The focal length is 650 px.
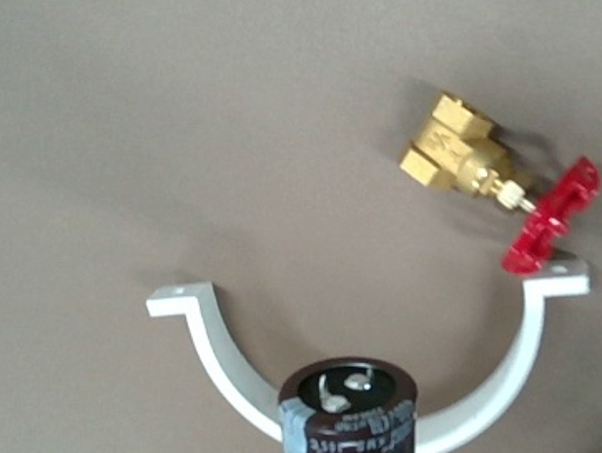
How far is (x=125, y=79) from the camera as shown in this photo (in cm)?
30.8

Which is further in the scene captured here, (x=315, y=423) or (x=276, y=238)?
(x=276, y=238)

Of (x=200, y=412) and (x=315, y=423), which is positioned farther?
(x=200, y=412)

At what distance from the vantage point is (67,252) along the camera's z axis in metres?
0.343

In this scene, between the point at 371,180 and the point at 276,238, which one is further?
the point at 276,238

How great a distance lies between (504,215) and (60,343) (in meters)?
0.242

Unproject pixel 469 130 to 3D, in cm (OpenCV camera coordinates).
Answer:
(6.6, -3.7, 24.8)

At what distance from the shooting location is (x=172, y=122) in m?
0.307

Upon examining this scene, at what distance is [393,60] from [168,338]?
17.8cm

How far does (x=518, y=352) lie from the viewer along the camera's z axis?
26.5 cm

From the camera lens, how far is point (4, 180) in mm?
341

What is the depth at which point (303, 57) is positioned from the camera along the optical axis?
28.2 cm

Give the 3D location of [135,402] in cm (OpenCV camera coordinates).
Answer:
(-8.9, 9.6, 35.7)

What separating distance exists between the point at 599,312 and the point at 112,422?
0.265 meters

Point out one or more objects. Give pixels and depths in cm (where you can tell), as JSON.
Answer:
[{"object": "white half-ring", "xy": [503, 380]}, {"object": "red handle", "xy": [552, 219], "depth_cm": 22.3}]

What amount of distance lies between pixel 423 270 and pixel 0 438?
0.892 feet

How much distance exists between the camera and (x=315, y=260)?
11.98 inches

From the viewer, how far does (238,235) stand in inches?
12.30
